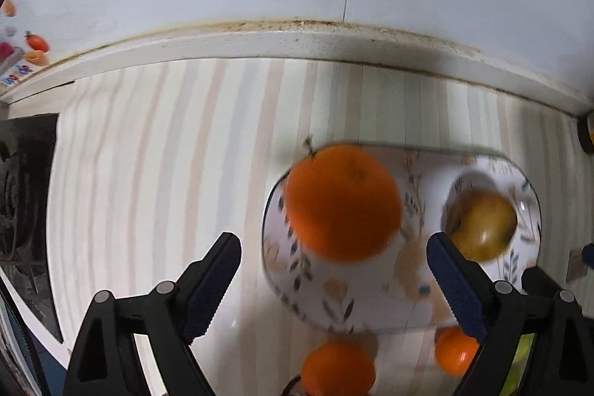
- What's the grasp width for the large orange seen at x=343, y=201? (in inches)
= 2.9
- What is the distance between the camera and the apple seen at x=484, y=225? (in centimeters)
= 16.2
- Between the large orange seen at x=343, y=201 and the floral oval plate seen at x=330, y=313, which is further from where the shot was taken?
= floral oval plate
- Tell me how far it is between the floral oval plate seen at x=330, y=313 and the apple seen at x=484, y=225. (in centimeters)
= 14.4
